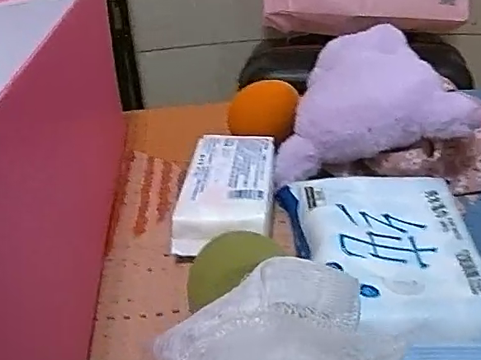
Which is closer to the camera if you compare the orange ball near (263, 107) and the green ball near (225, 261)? The green ball
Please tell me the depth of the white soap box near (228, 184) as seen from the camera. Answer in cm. 27.8 centimeters
